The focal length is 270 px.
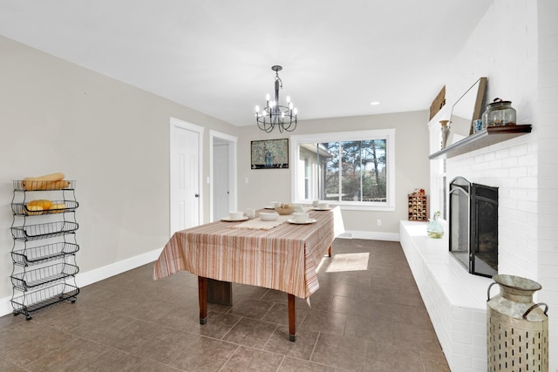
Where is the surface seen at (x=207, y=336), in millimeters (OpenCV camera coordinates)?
(-534, 1119, 2027)

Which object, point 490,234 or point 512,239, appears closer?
point 512,239

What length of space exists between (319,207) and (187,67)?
2.26 m

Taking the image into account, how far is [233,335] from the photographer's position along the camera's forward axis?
204 centimetres

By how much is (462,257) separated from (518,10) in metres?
1.86

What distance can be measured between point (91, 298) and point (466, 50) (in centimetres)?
436

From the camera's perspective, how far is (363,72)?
3.24 metres

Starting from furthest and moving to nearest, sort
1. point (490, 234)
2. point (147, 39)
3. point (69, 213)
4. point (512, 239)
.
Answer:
point (69, 213)
point (147, 39)
point (490, 234)
point (512, 239)

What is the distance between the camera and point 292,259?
1777mm

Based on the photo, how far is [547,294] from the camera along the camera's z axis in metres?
1.47

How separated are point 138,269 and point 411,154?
186 inches

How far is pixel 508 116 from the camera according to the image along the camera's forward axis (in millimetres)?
1609

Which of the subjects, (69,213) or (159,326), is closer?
(159,326)

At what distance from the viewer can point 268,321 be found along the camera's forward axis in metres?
2.25

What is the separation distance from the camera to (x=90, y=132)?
3123 millimetres

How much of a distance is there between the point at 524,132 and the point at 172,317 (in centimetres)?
279

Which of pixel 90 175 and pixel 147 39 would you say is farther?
pixel 90 175

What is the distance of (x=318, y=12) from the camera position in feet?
6.89

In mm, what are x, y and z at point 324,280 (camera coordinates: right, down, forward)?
(526, 1082, 3139)

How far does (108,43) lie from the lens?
8.31 ft

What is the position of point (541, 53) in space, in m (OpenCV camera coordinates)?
(1.42, -0.72, 1.48)

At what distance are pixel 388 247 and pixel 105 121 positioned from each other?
14.8ft

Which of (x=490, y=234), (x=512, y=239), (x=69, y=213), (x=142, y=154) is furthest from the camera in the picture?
(x=142, y=154)
